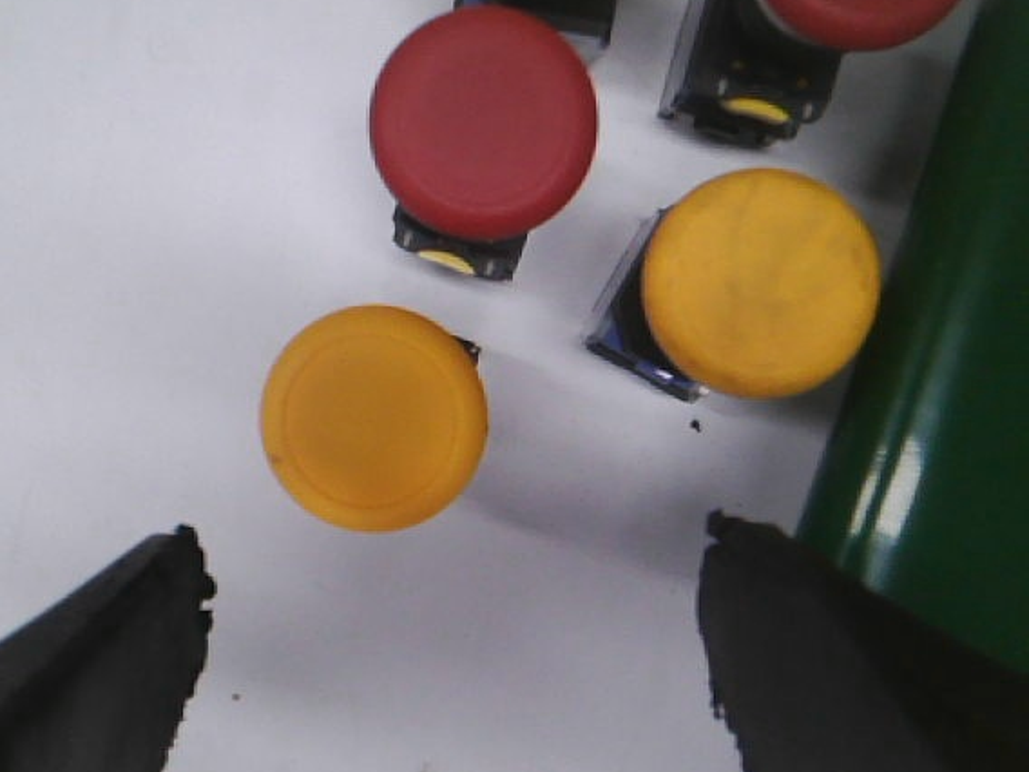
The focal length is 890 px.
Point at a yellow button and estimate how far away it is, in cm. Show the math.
Location: (374, 395)
Edges: (263, 418), (486, 418)
Apparent span = 486 - 263 = 223 px
Actual span ≈ 3.8 cm
Depth = focal length × actual span / apparent span = 890 × 3.8 / 223 = 15.2 cm
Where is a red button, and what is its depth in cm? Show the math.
Location: (482, 115)
Edges: (370, 122), (596, 122)
Apparent span = 596 - 370 = 226 px
Actual span ≈ 3.8 cm
Depth = focal length × actual span / apparent span = 890 × 3.8 / 226 = 15.0 cm
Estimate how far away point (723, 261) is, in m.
0.146
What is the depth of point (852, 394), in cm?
16.2
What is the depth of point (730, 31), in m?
0.184
